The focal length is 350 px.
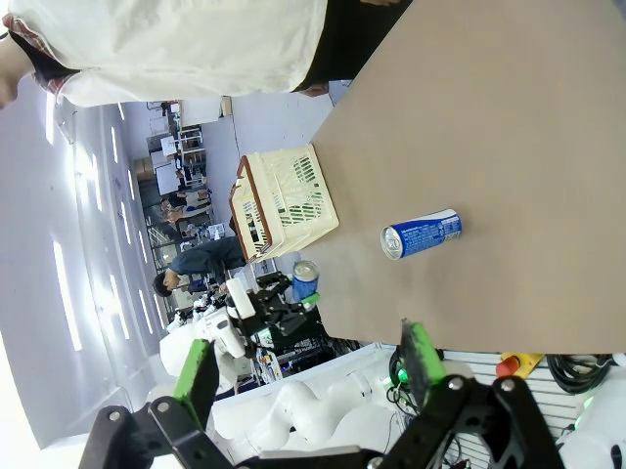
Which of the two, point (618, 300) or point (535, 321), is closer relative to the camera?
point (618, 300)

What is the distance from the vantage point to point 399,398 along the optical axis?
1.011 metres

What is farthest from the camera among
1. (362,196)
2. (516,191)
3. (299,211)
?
(299,211)

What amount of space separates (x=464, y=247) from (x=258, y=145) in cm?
386.5

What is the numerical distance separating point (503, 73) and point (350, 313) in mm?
800

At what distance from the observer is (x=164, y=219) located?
17.581ft

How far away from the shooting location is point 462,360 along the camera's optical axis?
815 millimetres

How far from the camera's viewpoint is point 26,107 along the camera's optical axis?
2.435 meters

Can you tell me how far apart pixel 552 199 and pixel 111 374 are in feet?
14.182

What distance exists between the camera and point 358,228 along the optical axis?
0.876 m

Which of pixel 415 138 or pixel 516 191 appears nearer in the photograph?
pixel 516 191

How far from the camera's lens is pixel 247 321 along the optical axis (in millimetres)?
664

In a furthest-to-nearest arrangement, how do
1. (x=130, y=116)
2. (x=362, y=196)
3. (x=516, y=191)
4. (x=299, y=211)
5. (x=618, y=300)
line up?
(x=130, y=116)
(x=299, y=211)
(x=362, y=196)
(x=516, y=191)
(x=618, y=300)

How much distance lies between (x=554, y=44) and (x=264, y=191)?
2.394 ft

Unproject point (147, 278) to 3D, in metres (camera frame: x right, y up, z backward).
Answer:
(-2.658, -0.603, -5.225)

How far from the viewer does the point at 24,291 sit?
2068mm

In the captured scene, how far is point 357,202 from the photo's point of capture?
0.845m

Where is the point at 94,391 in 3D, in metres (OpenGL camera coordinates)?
(-2.176, -1.491, -2.827)

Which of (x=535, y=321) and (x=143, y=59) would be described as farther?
(x=143, y=59)

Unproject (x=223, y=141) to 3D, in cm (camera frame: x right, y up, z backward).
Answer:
(-138.5, 153.9, -518.9)

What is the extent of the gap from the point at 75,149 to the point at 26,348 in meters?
2.904

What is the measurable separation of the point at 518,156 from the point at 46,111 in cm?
425.9

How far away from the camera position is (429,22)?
0.475 metres
